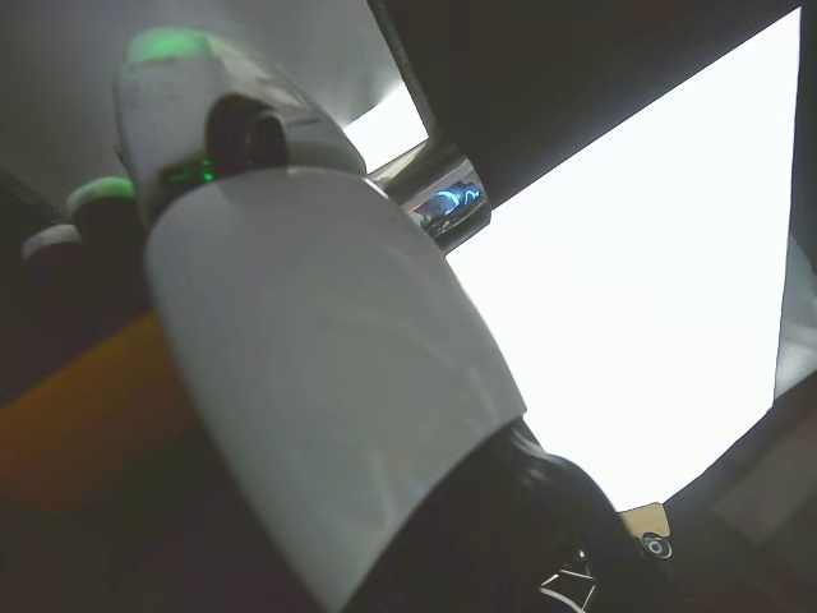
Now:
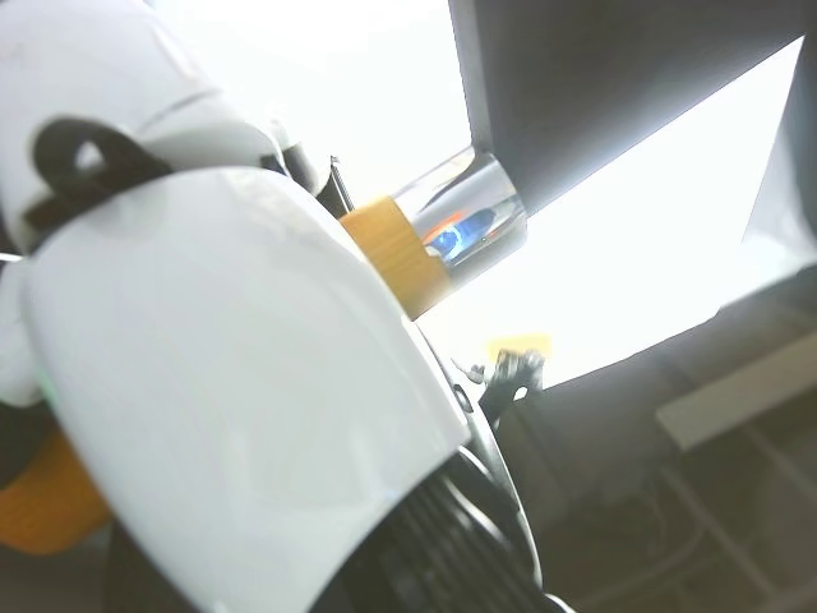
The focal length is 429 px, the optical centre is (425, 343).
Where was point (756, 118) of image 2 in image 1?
[767, 228]
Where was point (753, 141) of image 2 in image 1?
[770, 247]
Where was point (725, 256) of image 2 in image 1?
[771, 352]
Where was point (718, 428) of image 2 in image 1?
[789, 511]
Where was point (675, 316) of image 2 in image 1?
[738, 422]
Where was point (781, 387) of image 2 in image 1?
out of view
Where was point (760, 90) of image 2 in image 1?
[764, 206]
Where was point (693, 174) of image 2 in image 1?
[725, 288]
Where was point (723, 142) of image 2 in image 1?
[744, 254]
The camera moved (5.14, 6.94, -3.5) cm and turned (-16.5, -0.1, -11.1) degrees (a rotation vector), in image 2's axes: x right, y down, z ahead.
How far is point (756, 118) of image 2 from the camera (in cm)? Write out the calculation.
Same point in image 1: (767, 228)
Lens distortion: too large to triangulate
Estimated depth ≈ 44.7 cm
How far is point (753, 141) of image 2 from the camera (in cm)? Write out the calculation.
Same point in image 1: (770, 247)
Lens distortion: too large to triangulate
Estimated depth ≈ 46.7 cm
